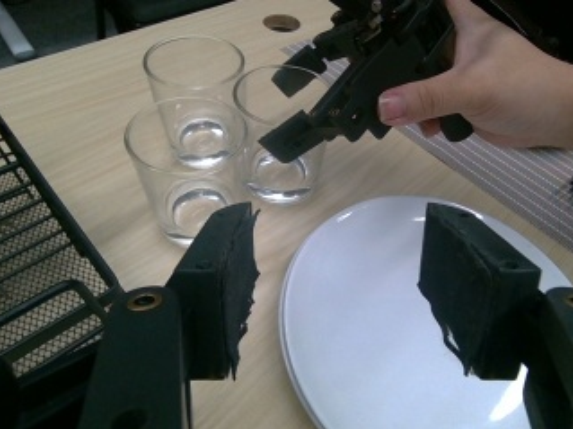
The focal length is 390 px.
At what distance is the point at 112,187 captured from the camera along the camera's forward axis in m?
0.322

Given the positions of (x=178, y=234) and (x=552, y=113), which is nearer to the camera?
(x=552, y=113)

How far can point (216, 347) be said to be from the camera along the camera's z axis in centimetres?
7.7

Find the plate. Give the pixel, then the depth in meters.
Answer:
(376,323), 0.256 meters

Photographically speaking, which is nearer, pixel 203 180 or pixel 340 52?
pixel 203 180

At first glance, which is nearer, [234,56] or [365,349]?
[365,349]

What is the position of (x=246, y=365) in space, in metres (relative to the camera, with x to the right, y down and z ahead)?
(-0.024, 0.093, 0.241)

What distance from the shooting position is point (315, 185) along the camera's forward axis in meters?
0.324

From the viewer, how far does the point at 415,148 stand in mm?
376

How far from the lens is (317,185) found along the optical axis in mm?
328

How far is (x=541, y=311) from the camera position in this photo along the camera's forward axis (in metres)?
0.067

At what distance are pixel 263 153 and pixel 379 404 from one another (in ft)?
0.578

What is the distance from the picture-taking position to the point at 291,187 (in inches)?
12.10

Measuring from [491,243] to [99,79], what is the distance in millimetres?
432

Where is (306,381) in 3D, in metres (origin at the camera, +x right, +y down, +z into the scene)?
(0.011, 0.093, 0.215)

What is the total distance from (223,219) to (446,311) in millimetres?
57

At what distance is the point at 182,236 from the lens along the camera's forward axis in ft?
0.911

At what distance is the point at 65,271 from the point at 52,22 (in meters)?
1.862
